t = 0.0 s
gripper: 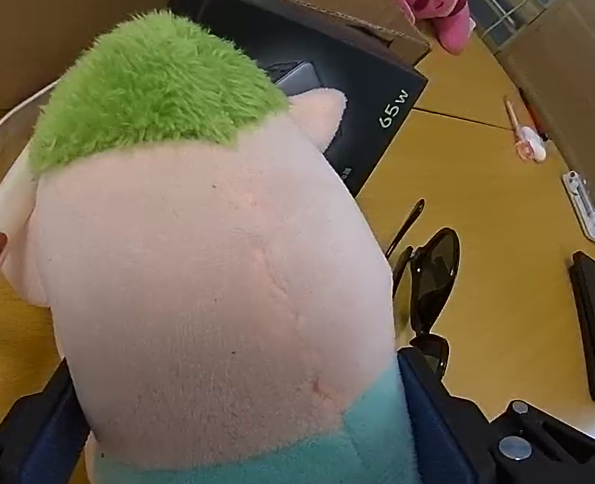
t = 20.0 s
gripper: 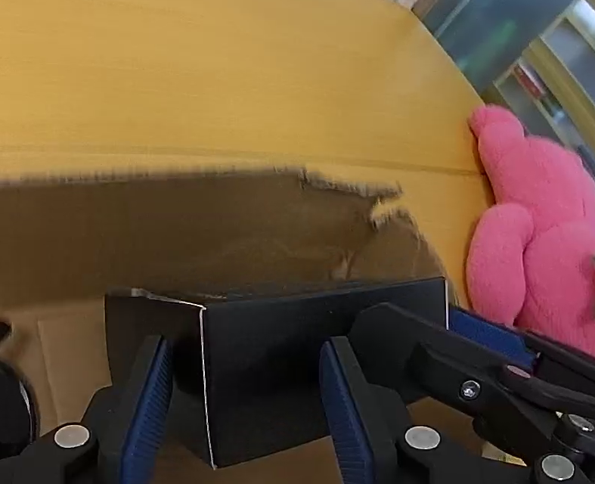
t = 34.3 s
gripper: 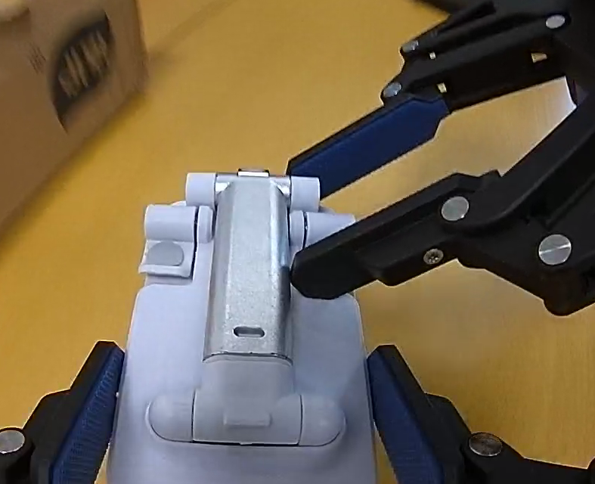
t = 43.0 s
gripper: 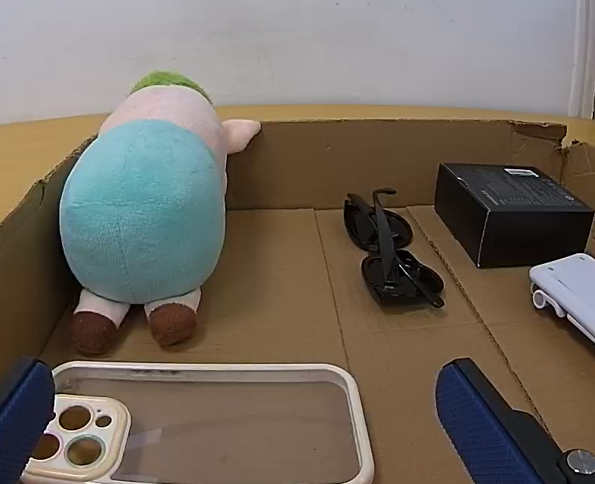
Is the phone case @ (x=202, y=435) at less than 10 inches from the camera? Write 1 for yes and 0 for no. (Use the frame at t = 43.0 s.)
1

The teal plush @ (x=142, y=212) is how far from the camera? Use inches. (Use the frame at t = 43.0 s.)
8.6 inches

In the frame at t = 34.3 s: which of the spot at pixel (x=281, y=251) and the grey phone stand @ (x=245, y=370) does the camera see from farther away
the spot at pixel (x=281, y=251)

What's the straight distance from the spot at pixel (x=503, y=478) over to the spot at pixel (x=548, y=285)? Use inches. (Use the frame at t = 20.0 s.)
13.0 inches

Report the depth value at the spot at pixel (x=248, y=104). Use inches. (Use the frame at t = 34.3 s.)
12.4 inches

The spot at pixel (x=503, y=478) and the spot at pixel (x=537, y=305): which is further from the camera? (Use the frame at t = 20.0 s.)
the spot at pixel (x=537, y=305)

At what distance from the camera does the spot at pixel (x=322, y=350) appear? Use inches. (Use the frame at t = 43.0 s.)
9.5 inches

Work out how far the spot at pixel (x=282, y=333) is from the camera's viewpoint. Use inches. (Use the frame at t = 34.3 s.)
4.0 inches

